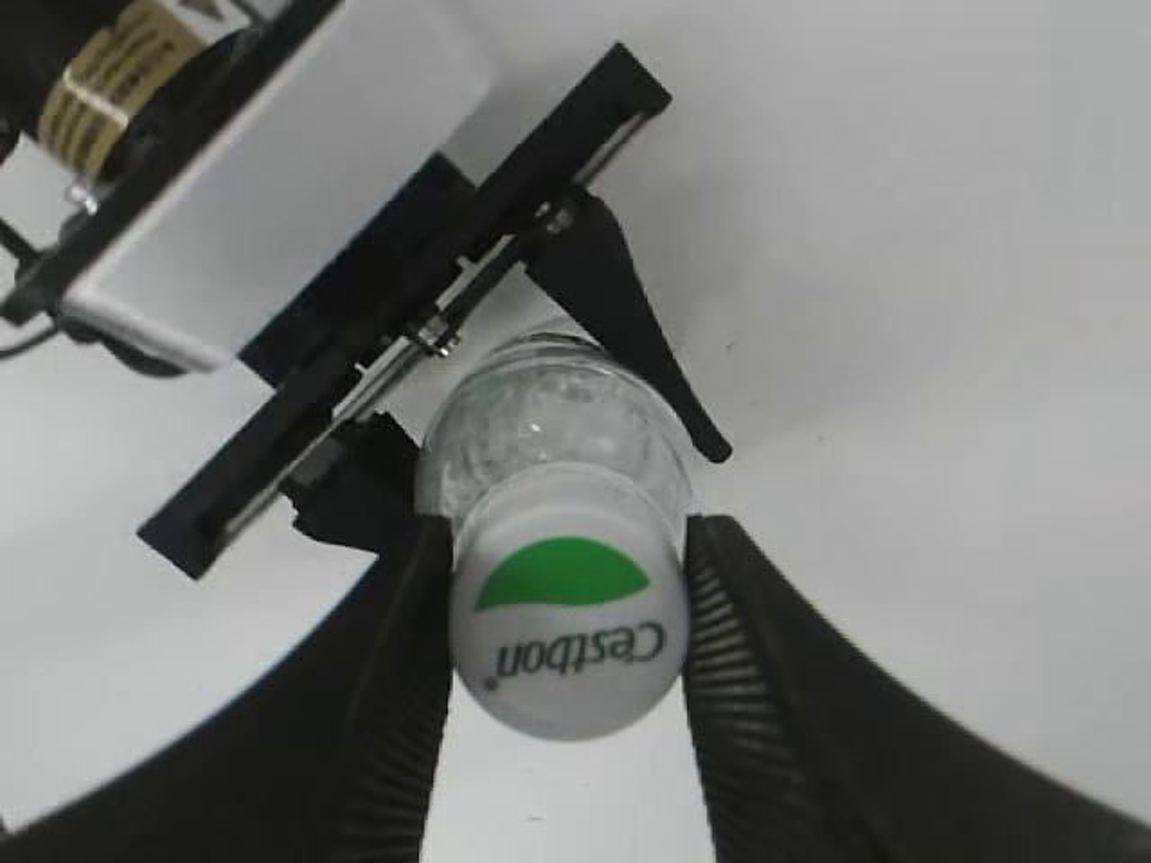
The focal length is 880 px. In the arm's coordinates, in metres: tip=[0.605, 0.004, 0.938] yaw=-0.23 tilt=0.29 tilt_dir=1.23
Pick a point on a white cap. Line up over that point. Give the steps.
White cap: pixel (567, 621)
Going straight down, the gripper lands at: (571, 583)
Gap right in the image ≈ -0.001 m
Gap up in the image ≈ 0.002 m
Image right, in the arm's axes = (cos(yaw), sin(yaw)) = (cos(-0.23), sin(-0.23)) = (0.974, -0.228)
Image up, in the arm's axes = (-sin(yaw), cos(yaw)) = (0.228, 0.974)
Move = gap right × image right + gap up × image up = -0.001 × (0.974, -0.228) + 0.002 × (0.228, 0.974) = (-0.001, 0.002) m
Target = tip + move = (0.605, 0.004) + (-0.001, 0.002) = (0.604, 0.006) m
Length of the move = √((-0.001)² + 0.002²) = 0.002 m
Already lined up (within 0.02 m)? 0.002 < 0.02, so yes
